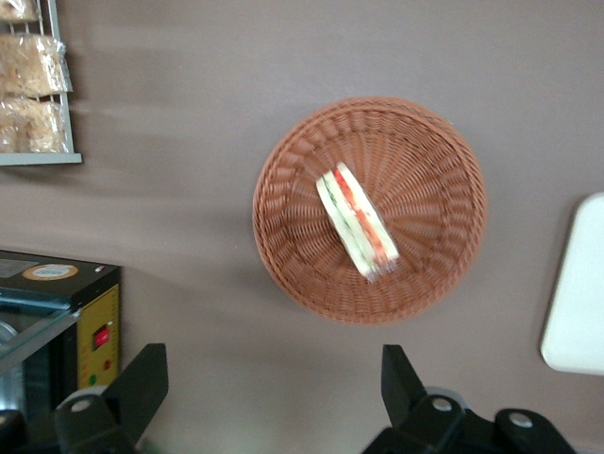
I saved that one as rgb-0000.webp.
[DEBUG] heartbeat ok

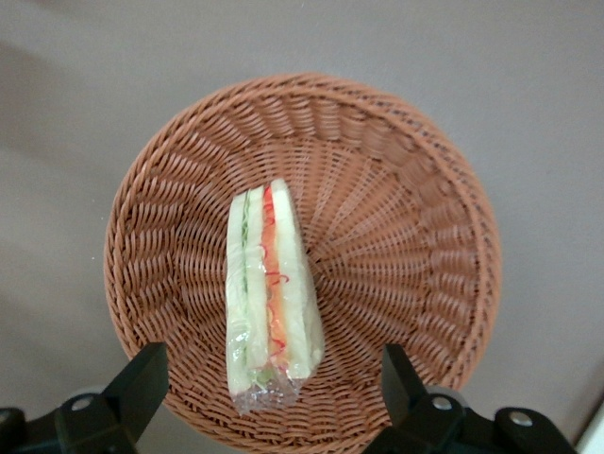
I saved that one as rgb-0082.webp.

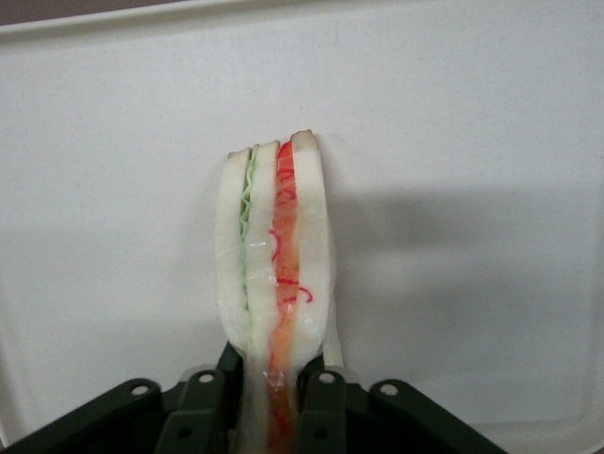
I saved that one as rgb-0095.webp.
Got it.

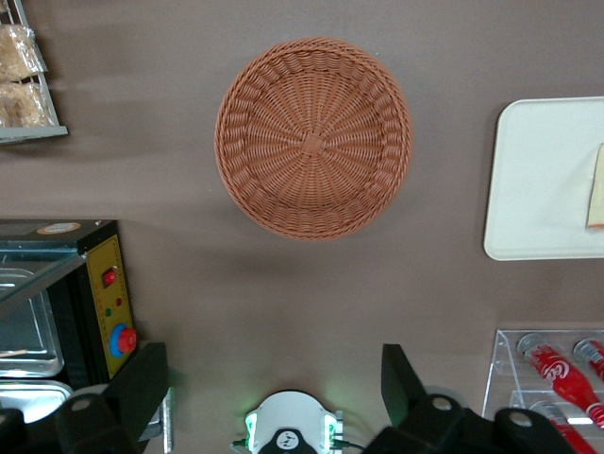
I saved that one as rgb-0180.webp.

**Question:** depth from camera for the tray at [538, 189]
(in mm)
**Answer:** 604 mm

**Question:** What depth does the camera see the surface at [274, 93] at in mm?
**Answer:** 559 mm

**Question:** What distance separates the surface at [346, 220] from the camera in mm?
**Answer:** 590 mm

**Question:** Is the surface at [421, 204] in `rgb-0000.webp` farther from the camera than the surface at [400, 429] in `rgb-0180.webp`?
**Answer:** yes

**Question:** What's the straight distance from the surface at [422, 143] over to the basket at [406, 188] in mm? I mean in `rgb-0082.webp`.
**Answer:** 54 mm

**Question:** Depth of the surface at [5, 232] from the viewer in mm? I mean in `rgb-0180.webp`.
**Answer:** 572 mm

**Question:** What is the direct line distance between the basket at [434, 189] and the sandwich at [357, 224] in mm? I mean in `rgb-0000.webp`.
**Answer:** 139 mm

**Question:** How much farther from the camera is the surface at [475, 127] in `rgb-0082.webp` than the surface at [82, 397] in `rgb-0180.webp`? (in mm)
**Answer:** 191 mm

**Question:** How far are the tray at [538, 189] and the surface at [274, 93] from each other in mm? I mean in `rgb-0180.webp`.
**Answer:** 460 mm

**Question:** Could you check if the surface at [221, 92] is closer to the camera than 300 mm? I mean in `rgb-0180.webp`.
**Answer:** no

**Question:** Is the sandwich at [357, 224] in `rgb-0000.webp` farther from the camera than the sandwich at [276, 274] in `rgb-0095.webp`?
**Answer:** yes

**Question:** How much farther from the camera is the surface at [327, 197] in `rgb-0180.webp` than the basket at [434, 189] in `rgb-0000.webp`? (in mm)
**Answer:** 114 mm

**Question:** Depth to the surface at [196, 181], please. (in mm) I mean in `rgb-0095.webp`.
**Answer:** 199 mm

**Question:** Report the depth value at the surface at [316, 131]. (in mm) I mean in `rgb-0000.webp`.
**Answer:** 454 mm

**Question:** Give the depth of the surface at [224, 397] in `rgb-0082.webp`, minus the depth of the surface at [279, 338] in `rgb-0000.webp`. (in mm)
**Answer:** -258 mm

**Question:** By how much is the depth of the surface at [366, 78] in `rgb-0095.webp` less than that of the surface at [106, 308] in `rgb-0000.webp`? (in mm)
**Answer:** 327 mm

